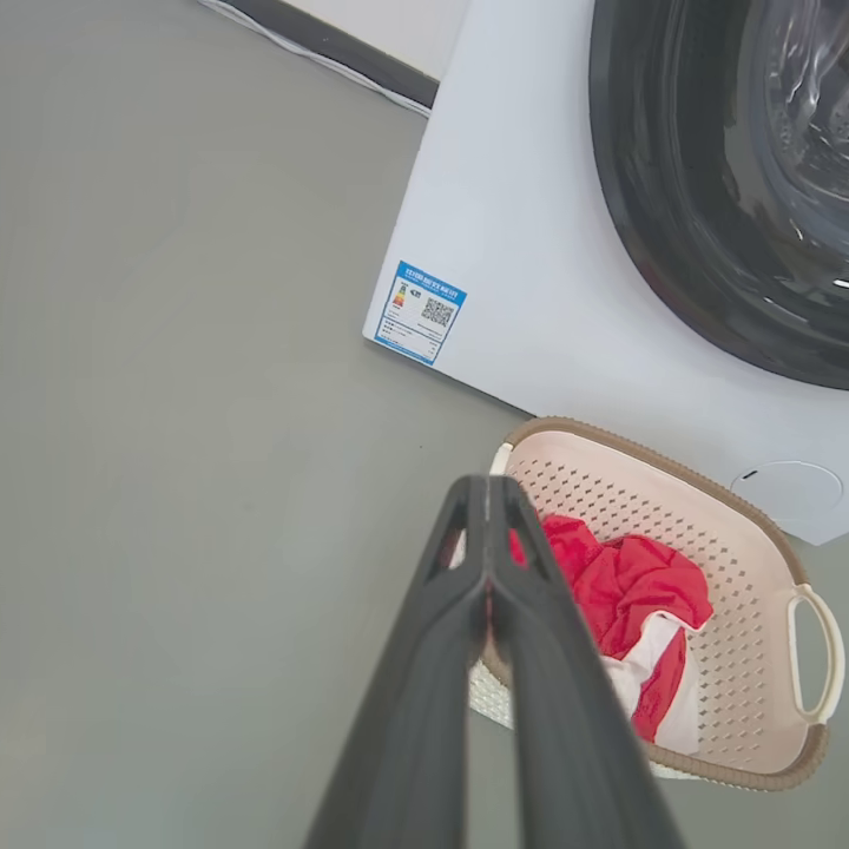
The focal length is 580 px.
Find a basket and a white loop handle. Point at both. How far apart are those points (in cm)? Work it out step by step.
Basket: at (596, 479), depth ≈ 54.0 cm
White loop handle: at (826, 705), depth ≈ 42.4 cm
Difference across the image ≈ 22.0 cm
Depth difference = 54.0 − 42.4 = 11.6 cm
Distance = √(difference across the image² + depth difference²) = √(22.0² + 11.6²) = 24.9 cm
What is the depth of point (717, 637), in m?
0.538
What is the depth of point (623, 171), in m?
0.400
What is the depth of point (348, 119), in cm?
87.6
